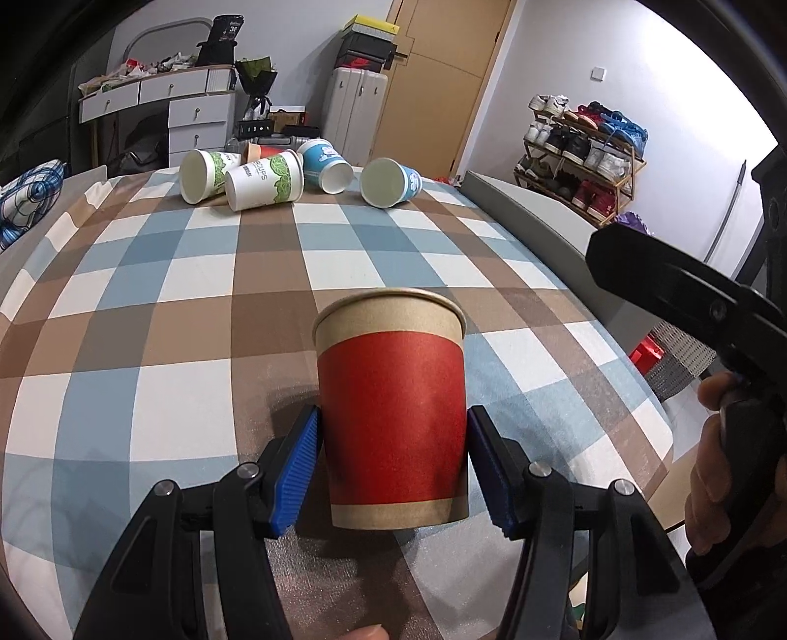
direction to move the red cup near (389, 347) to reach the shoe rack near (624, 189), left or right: right
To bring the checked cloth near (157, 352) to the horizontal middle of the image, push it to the right.
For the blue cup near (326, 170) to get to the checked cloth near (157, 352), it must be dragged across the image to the left.
